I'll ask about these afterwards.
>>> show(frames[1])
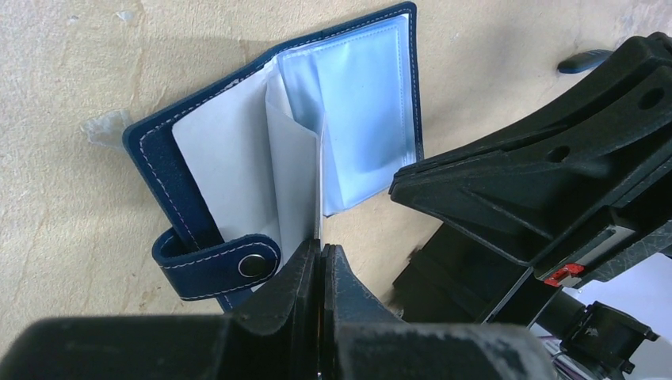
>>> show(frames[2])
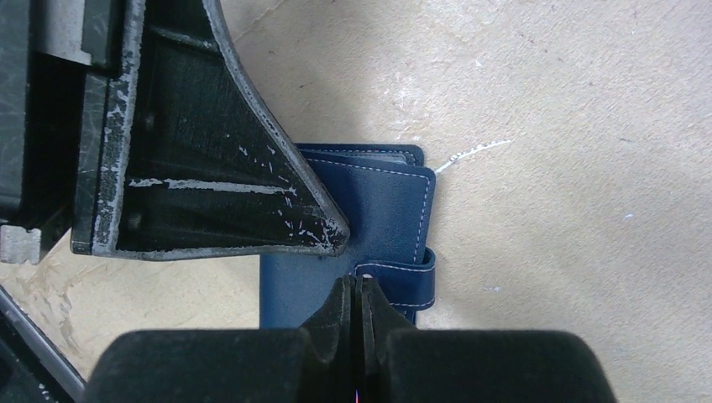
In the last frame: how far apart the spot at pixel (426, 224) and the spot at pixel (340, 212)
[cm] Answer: 3.6
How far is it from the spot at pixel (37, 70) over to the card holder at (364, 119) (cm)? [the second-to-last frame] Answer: 13.4
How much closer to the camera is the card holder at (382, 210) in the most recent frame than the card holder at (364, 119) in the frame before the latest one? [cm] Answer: 3.3
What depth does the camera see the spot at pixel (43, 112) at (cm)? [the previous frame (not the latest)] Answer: 11.6
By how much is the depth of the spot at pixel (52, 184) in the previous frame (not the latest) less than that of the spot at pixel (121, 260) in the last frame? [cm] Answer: 9.0
